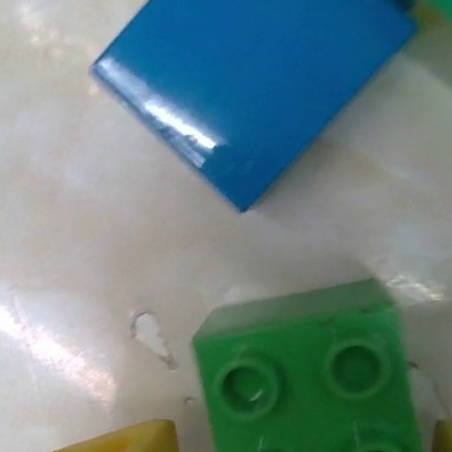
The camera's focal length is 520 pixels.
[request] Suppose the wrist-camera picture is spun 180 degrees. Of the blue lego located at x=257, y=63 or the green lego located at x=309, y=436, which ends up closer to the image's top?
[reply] The green lego.
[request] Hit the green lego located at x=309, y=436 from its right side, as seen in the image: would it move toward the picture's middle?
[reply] Yes.
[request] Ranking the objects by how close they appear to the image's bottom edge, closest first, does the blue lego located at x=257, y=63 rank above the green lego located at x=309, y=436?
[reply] No.
